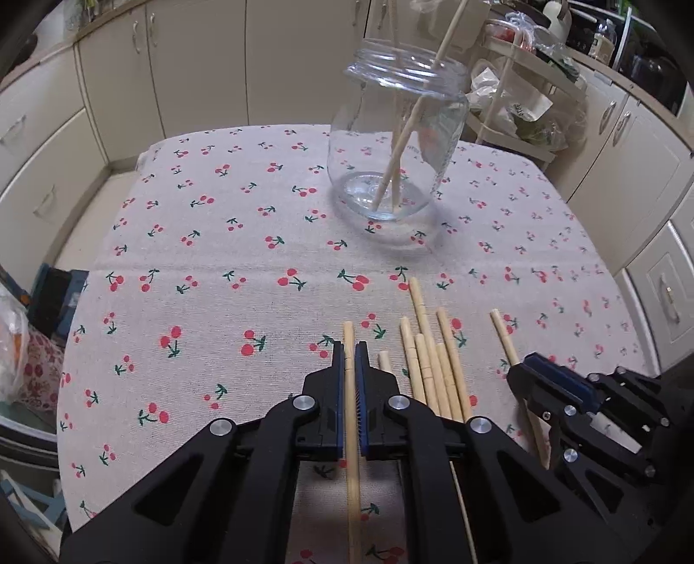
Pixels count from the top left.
lens-to-chopstick located at (351, 433) distance	10.8 centimeters
point (157, 382) z distance from camera	10.6 centimeters
far object point (287, 236) vs point (558, 239)	Point (558, 239)
point (259, 217) camera range	17.6 centimeters
